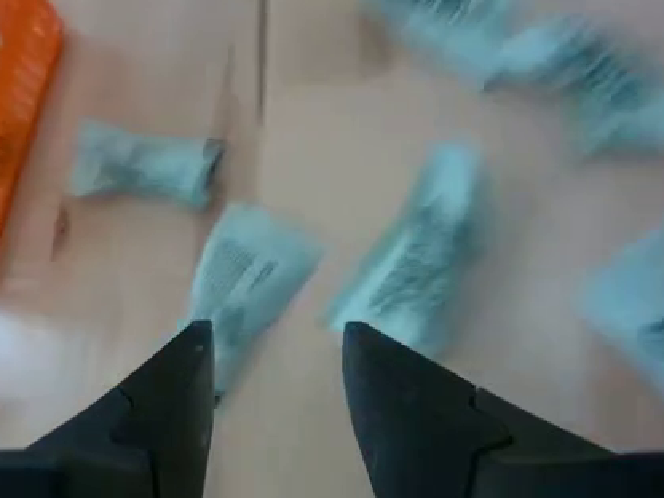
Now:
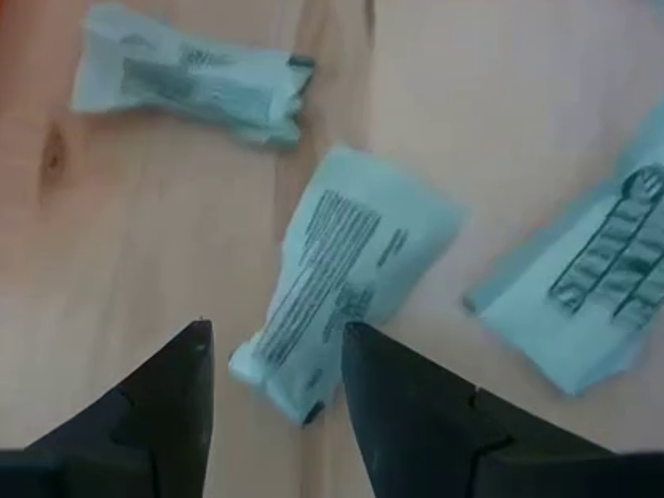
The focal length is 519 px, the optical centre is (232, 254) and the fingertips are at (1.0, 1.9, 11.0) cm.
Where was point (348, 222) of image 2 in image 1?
[235, 258]
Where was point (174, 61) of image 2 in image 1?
[128, 156]
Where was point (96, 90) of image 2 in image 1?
[82, 181]
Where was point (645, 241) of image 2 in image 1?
[429, 260]
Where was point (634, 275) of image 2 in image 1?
[420, 287]
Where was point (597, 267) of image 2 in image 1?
[399, 283]
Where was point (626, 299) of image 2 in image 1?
[418, 306]
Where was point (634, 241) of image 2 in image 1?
[422, 261]
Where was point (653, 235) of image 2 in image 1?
[434, 255]
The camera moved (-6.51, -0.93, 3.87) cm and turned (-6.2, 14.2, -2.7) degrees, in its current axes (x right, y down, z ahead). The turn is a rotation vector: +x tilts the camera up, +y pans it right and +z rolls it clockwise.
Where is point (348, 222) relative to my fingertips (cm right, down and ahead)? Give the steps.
In image 1: (235, 258)
Lens distortion: small
With the camera's turn undone = (235, 258) rotated by (6.2, -14.2, 2.7) degrees = (105, 198)
Disparity in x = 105 - 348 = -243 px
Pixels from centre = 105 - 232 = -127 px
Depth = (focal length · move right - pixels from centre · move ahead) / disparity = (519 · (-6.51) - (-127) · 3.87) / (-243) = (-3378.69 - (-491.49)) / (-243) = -2887.2 / (-243) = 11.9 cm
Right of the camera = (x - centre x) · depth / focal length = (348 - 232) · 11.9 / 519 = 2.7 cm
Down from the camera = (y - centre y) · depth / focal length = (222 - 254) · 11.9 / 519 = -0.7 cm
From the fingertips = (right, down, depth) - fingertips = (2.7, -0.7, 11.9) - (1.0, 1.9, 11.0) = (1.7, -2.6, 0.9) cm
Would the fingertips close on that exact spot? no
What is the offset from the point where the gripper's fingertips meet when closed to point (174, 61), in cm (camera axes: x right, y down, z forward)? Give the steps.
In image 1: (128, 156)
Lens distortion: small
With the camera's turn undone = (128, 156) rotated by (6.2, -14.2, 2.7) degrees = (-14, 76)
Disparity in x = -14 - 174 = -188 px
Pixels from centre = -14 - 232 = -246 px
Depth = (focal length · move right - pixels from centre · move ahead) / disparity = (519 · (-6.51) - (-246) · 3.87) / (-188) = (-3378.69 - (-952.02)) / (-188) = -2426.67 / (-188) = 12.9 cm
Right of the camera = (x - centre x) · depth / focal length = (174 - 232) · 12.9 / 519 = -1.4 cm
Down from the camera = (y - centre y) · depth / focal length = (61 - 254) · 12.9 / 519 = -4.8 cm
From the fingertips = (right, down, depth) - fingertips = (-1.4, -4.8, 12.9) - (1.0, 1.9, 11.0) = (-2.4, -6.7, 1.9) cm
Would the fingertips close on that exact spot? no
